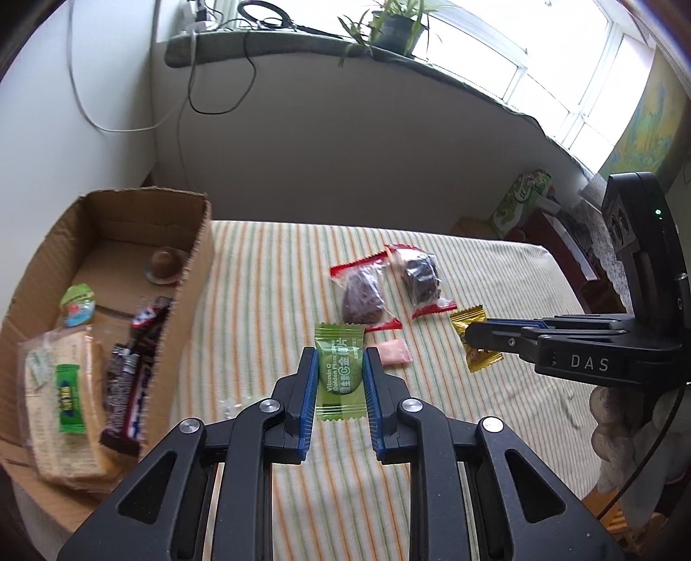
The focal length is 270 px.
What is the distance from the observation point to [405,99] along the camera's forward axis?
1.606 feet

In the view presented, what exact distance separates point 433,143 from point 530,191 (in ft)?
1.32

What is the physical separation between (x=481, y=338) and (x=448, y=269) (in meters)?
0.15

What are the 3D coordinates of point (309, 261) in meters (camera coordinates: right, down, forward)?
(-0.029, -0.025, 0.251)

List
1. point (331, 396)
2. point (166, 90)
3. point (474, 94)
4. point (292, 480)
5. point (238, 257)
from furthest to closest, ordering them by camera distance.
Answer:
point (474, 94) → point (166, 90) → point (238, 257) → point (292, 480) → point (331, 396)

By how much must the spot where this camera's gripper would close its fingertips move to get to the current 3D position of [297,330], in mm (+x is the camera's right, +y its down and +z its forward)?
(-34, -1, 77)

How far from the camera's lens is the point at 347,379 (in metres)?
0.11

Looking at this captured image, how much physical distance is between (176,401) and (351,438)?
12.8cm

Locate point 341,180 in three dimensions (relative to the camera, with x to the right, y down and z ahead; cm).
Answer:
(0.3, -28.5, 66.5)

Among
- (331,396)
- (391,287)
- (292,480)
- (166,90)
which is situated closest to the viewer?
(331,396)

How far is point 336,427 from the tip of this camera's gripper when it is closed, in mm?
76

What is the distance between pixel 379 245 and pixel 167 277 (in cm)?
21.5

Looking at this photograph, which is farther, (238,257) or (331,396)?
(238,257)

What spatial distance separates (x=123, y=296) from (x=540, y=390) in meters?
0.43

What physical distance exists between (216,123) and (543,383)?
0.74m

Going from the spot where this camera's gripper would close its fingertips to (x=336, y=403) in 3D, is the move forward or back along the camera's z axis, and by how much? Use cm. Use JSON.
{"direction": "back", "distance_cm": 2.1}

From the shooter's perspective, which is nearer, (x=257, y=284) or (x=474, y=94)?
(x=257, y=284)

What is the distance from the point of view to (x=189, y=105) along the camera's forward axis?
15.88 inches

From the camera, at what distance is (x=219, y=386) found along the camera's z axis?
6.52 inches

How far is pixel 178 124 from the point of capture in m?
0.43

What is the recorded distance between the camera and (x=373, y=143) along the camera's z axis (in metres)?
0.58

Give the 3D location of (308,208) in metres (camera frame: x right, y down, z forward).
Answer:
(-0.089, -0.224, 0.725)

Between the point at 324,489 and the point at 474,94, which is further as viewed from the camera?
the point at 474,94

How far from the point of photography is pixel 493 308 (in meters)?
0.28

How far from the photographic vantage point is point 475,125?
0.55 m

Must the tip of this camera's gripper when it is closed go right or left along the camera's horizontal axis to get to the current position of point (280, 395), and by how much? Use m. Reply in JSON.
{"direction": "left", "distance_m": 0.020}

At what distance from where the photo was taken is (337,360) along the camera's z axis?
117 mm
